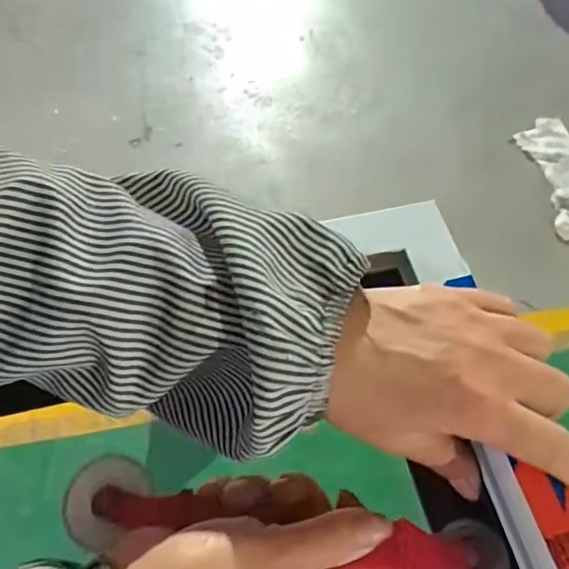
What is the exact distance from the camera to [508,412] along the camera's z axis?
0.760 feet

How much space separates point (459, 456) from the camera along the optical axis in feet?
0.859

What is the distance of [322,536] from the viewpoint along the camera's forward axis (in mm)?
237

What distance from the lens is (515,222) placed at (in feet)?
4.801

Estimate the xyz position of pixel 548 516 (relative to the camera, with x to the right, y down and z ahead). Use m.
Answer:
(0.110, 0.097, 0.239)

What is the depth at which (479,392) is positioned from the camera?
0.760 ft

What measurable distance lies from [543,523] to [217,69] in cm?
193.6

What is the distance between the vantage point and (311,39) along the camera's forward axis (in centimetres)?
185.8

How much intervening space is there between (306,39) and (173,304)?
1.794 meters

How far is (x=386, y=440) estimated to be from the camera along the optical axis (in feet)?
0.803

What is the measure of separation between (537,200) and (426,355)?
1.371 metres

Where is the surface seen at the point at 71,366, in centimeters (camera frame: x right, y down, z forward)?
(-9.2, 3.5, 24.2)

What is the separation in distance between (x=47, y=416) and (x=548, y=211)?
1.271 meters

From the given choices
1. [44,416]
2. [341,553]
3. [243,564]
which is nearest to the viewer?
[243,564]

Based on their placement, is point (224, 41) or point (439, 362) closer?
point (439, 362)

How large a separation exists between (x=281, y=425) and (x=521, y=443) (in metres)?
0.099

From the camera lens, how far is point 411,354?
0.771ft

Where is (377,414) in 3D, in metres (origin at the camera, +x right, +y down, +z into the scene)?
(0.039, 0.055, 0.239)

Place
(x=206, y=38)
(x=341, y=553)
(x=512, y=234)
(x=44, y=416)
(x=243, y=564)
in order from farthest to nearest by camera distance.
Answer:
(x=206, y=38) → (x=512, y=234) → (x=44, y=416) → (x=341, y=553) → (x=243, y=564)

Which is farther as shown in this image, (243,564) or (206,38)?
(206,38)

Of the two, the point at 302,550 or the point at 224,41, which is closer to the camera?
the point at 302,550

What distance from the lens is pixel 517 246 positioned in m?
1.453

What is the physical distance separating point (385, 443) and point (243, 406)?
0.064m
